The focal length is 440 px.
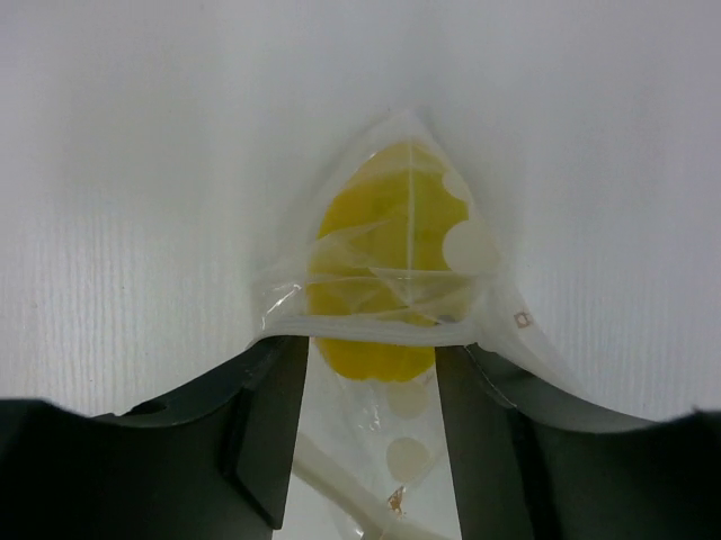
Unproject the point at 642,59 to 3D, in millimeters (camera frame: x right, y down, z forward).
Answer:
(134, -103, 211)

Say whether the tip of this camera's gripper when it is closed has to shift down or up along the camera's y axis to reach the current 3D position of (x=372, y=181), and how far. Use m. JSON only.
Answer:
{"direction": "up", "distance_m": 0.052}

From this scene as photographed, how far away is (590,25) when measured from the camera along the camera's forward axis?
0.207 m

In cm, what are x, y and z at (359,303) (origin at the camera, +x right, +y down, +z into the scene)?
(-0.2, 1.1, 15.1)

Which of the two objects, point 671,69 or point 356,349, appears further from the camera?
point 671,69

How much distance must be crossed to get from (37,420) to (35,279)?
7.67 inches

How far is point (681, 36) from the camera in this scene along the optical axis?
212mm

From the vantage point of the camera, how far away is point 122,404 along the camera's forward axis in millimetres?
198

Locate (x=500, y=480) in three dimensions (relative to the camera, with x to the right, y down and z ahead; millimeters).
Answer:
(22, 35, 72)

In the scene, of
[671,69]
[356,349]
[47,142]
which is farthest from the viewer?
[671,69]

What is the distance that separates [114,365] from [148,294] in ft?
0.117

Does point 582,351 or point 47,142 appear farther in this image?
point 582,351

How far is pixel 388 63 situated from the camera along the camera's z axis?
199 millimetres

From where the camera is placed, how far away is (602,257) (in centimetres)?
21.6

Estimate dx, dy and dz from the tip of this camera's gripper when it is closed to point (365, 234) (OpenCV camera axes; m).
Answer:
(-0.001, -0.032, 0.010)

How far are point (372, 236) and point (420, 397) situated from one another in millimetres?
84

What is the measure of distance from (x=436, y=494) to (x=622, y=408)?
4.10 inches

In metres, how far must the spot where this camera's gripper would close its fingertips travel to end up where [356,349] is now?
0.009

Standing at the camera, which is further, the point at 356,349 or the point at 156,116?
the point at 156,116

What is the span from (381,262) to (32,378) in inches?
6.55

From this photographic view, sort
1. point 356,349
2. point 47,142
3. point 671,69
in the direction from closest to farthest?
point 356,349
point 47,142
point 671,69

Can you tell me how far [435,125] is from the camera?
20.3 cm

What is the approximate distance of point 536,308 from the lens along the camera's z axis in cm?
21.4

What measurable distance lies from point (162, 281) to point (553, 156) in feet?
0.627

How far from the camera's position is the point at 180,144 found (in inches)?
7.59

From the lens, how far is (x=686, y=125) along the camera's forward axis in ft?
0.707

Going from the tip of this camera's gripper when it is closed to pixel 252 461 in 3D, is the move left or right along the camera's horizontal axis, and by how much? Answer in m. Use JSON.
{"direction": "left", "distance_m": 0.023}
